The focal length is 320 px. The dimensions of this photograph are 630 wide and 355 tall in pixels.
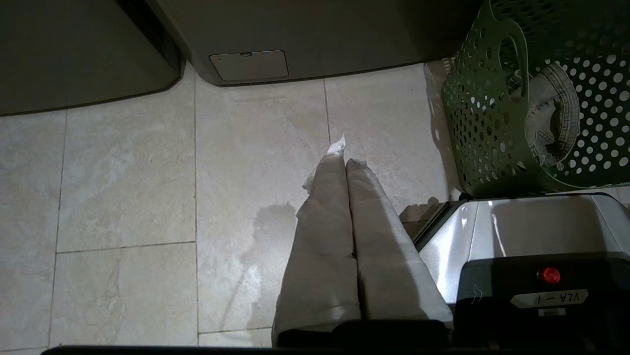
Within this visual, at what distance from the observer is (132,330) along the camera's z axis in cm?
69.6

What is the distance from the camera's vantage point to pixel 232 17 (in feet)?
1.838

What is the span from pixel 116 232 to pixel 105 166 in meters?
0.165

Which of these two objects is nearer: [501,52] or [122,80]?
[501,52]

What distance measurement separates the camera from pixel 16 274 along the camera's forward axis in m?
0.724

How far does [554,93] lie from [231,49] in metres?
0.649

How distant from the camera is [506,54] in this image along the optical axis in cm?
50.0

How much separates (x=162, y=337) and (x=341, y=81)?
726 millimetres

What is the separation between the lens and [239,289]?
712mm

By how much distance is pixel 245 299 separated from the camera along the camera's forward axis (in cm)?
70.8

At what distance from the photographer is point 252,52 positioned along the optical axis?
26.27 inches

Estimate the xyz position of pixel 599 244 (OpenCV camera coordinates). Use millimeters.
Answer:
(434, 97, 482)

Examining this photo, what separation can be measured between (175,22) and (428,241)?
566mm

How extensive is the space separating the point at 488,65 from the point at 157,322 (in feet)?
2.718

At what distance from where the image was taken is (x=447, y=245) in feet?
1.600

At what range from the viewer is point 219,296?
27.92 inches

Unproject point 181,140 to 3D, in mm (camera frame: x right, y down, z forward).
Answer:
(-327, -99, 779)

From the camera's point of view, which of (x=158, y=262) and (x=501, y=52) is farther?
(x=158, y=262)

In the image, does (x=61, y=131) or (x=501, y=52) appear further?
(x=61, y=131)

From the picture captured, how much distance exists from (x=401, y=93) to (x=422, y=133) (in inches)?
4.48

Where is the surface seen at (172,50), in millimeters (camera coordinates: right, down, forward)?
(-337, -308, 748)
